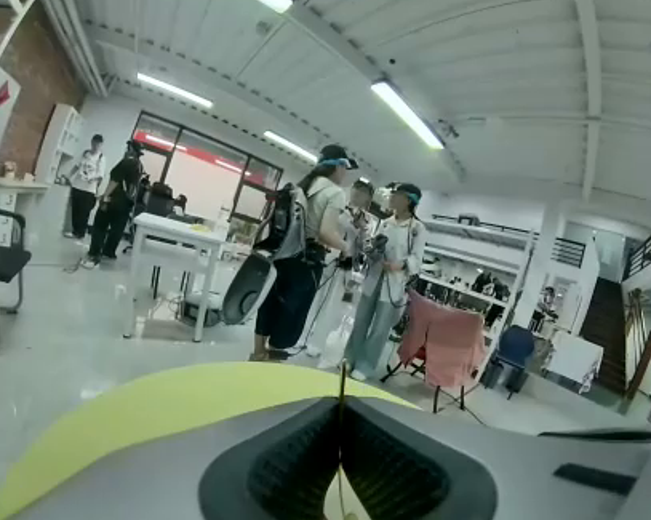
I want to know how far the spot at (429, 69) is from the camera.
2.12 m.
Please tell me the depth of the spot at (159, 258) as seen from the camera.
1.65 m.
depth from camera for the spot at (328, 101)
3.42 m.
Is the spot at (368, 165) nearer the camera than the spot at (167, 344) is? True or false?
False.
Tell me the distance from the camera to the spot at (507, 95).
1.94 m.
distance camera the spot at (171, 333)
1.77 m.
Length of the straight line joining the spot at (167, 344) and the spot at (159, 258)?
0.65 m.
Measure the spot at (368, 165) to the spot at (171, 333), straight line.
5.13 m.
